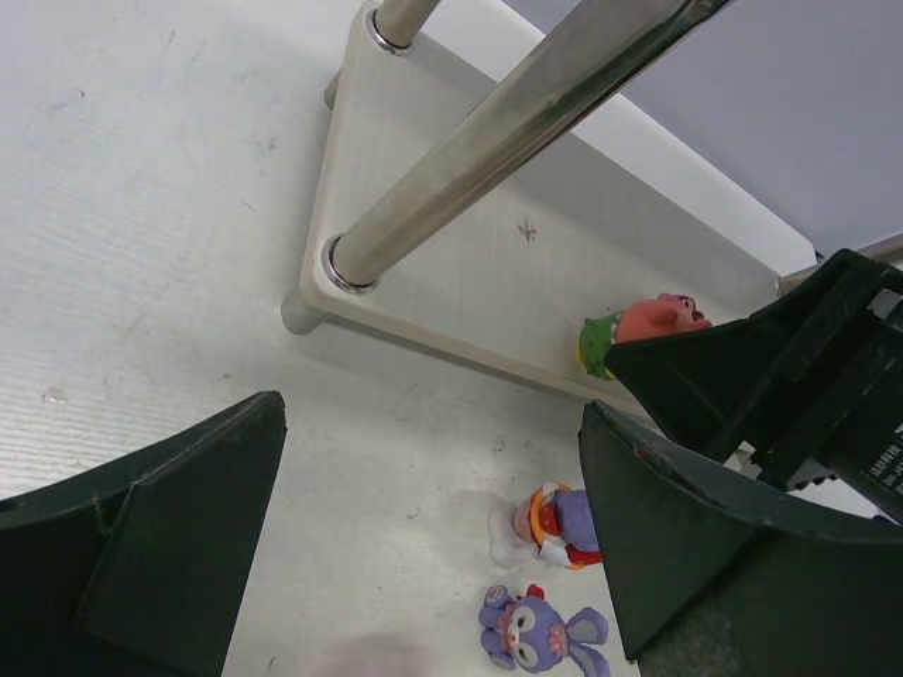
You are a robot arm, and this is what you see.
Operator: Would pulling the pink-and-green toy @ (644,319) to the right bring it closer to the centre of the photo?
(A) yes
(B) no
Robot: B
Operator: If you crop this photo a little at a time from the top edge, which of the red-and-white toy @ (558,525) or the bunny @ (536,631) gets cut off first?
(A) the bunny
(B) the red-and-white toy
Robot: B
